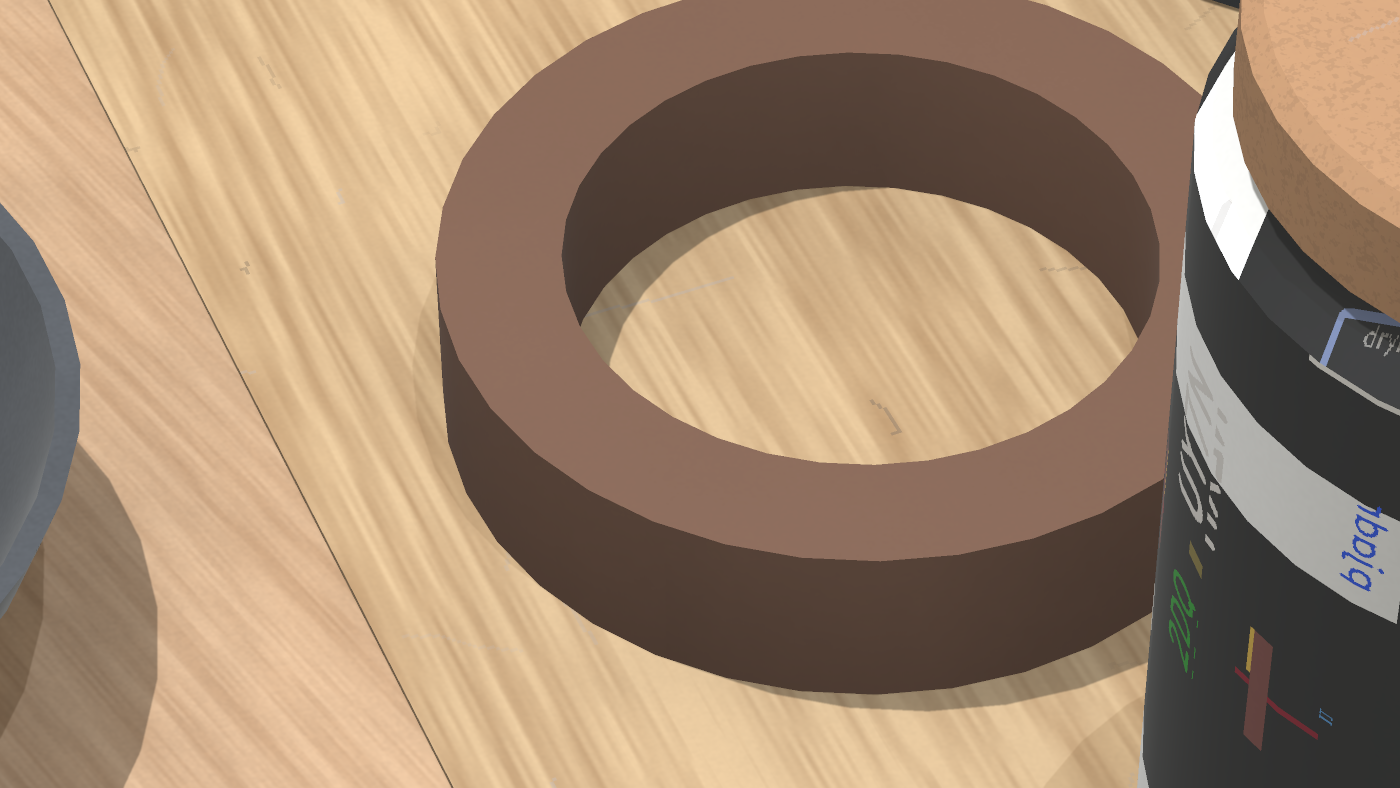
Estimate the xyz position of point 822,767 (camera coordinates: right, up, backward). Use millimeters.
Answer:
(15, -45, -606)

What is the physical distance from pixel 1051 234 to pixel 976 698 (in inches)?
3.26

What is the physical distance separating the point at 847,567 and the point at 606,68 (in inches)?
3.69

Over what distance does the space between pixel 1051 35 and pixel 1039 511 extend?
3.44 inches

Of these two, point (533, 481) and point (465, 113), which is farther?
point (465, 113)

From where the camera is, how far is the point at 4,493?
1.992ft

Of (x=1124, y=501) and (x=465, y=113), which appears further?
(x=465, y=113)

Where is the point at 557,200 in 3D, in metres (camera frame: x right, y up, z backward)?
(-0.018, 0.025, -0.642)

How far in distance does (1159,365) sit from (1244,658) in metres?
0.124

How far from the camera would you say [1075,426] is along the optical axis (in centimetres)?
61.3

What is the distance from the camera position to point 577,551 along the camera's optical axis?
616 millimetres

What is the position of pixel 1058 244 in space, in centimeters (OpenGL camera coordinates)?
(4.8, 2.0, -67.1)

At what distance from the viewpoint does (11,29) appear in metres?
0.705

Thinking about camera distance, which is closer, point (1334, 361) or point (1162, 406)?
point (1334, 361)

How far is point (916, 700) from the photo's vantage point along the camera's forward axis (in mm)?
614

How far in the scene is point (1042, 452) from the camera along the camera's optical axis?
2.001ft

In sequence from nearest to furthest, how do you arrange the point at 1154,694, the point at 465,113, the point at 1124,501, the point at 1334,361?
1. the point at 1334,361
2. the point at 1154,694
3. the point at 1124,501
4. the point at 465,113

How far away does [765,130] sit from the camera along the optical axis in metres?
0.669

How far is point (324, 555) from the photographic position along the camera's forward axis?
0.633 meters

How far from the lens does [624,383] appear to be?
2.030 ft

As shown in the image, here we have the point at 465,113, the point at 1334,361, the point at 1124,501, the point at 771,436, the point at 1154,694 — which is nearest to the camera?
the point at 1334,361

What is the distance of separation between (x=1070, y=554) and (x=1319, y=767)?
4.28 inches

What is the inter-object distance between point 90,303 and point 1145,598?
14.8 cm
